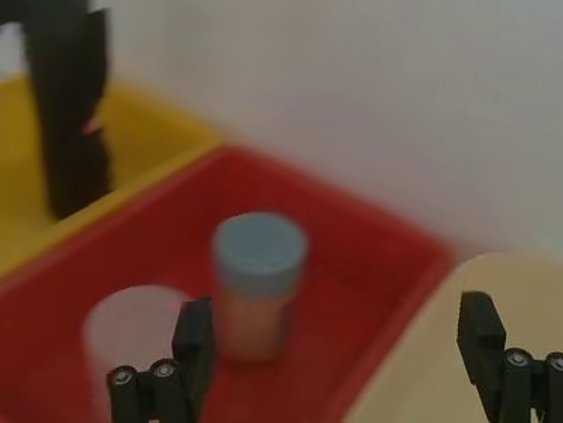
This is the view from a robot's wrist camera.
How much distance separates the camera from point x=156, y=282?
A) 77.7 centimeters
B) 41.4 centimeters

B) 41.4 centimeters

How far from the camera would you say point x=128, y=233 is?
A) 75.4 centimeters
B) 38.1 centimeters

B) 38.1 centimeters

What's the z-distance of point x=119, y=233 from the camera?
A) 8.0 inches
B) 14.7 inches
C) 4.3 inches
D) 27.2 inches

B) 14.7 inches

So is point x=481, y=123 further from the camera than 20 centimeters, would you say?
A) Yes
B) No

A) Yes

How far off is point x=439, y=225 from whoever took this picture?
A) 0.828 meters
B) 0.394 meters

B) 0.394 meters

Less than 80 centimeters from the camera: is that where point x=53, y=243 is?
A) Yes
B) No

A) Yes

